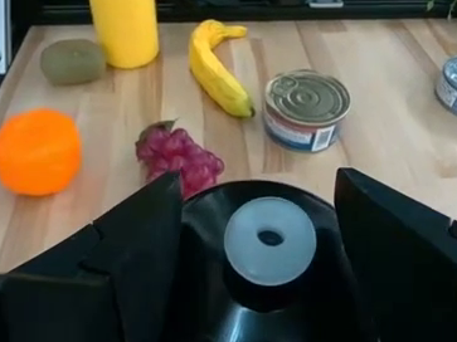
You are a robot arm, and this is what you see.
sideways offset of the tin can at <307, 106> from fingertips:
Right 6.6 centimeters.
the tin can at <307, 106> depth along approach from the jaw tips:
28.3 centimeters.
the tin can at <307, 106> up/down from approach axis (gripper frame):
Down 7.1 centimeters.
